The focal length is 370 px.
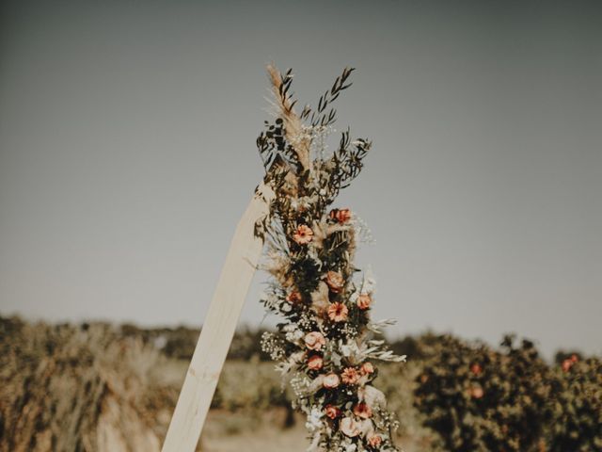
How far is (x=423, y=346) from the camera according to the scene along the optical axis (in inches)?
260

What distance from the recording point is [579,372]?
4.74m

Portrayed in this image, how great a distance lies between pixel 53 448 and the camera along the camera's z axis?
4.90 m

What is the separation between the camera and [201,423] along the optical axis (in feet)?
6.25

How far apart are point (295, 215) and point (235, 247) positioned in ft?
1.25

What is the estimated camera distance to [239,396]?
13125 millimetres

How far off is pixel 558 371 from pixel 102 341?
6685 millimetres

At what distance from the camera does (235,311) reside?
1990 millimetres

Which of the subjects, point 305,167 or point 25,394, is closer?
point 305,167

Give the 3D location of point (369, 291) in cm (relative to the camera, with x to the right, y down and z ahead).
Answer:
(39, 37, 212)

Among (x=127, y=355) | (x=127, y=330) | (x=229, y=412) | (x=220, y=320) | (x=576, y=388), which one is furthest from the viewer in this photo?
(x=127, y=330)

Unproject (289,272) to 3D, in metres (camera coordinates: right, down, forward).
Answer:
(-0.07, 0.26, 2.06)

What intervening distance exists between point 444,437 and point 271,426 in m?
8.40

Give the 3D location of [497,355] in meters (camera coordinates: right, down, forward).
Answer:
(3.01, 1.98, 5.68)

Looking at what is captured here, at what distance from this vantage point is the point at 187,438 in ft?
6.13

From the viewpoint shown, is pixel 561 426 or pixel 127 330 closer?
pixel 561 426

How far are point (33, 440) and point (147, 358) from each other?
1.73 metres

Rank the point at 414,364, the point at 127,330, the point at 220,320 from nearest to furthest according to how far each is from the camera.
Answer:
1. the point at 220,320
2. the point at 414,364
3. the point at 127,330

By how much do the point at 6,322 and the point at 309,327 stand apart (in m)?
8.76

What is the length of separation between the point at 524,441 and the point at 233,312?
17.8ft

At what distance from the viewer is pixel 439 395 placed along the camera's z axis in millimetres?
5762

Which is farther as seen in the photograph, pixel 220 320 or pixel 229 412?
pixel 229 412

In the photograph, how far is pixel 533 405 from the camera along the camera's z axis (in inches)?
204
